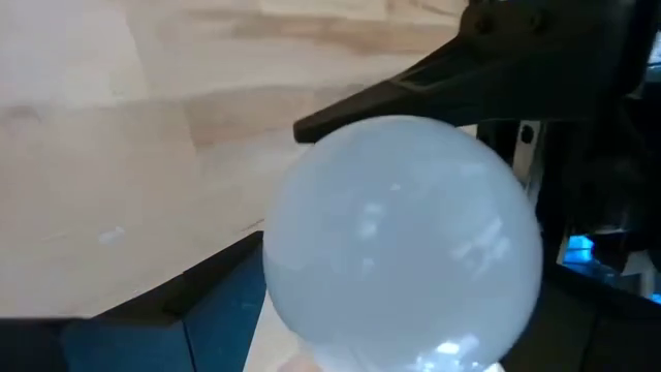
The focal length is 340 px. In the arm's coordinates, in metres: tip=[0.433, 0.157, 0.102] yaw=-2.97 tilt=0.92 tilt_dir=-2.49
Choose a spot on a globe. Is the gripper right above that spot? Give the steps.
Globe: pixel (402, 243)
Where the gripper would land: (203, 224)
Offset right in the image ≈ -0.035 m (measured in the arm's xy plane; from this camera angle, the point appears right of the landing spot)
Offset up in the image ≈ 0.008 m (measured in the arm's xy plane; from this camera angle, the point appears below the landing spot)
Image right, in the arm's axes = (cos(yaw), sin(yaw)) = (cos(-2.97), sin(-2.97)) = (-0.985, -0.171)
Image up, in the arm's axes = (-sin(yaw), cos(yaw)) = (0.171, -0.985)
Move = offset right × image right + offset up × image up = -0.035 × (-0.985, -0.171) + 0.008 × (0.171, -0.985) = (0.036, -0.002) m
Target = tip + move = (0.433, 0.157) + (0.036, -0.002) = (0.469, 0.155) m
Length of the move = √(0.036² + (-0.002)²) = 0.036 m
Lined up (within 0.02 m)? 0.036 ≥ 0.02, so no
